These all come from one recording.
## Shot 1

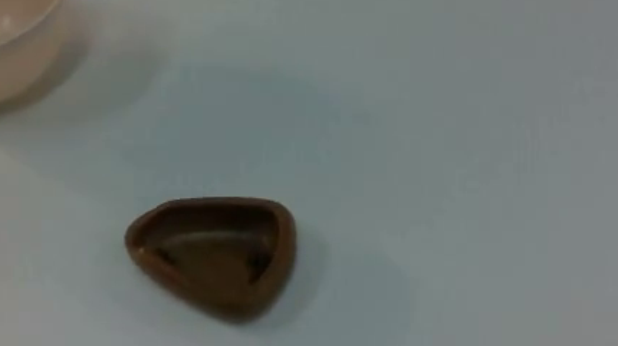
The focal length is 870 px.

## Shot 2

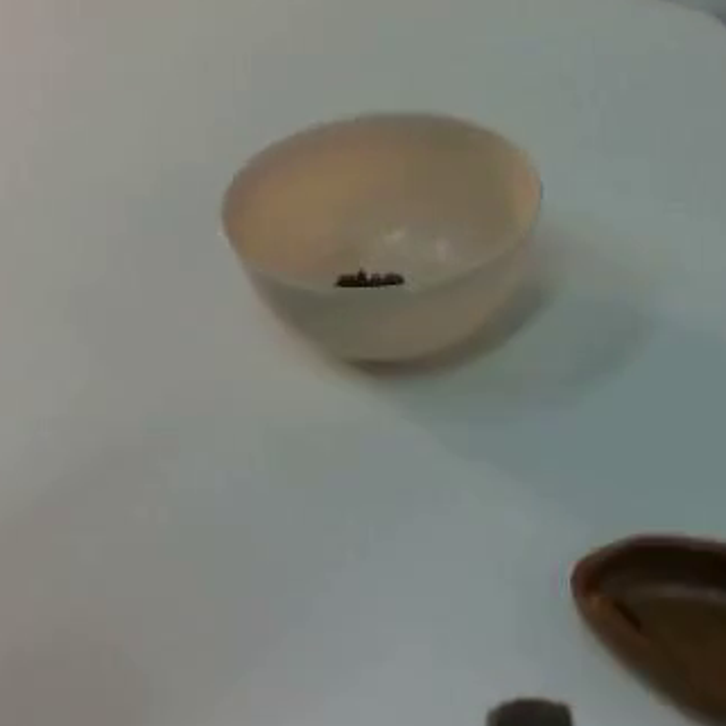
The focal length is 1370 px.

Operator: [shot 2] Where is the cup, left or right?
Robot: right
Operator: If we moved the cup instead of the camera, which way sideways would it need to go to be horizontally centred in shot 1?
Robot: right
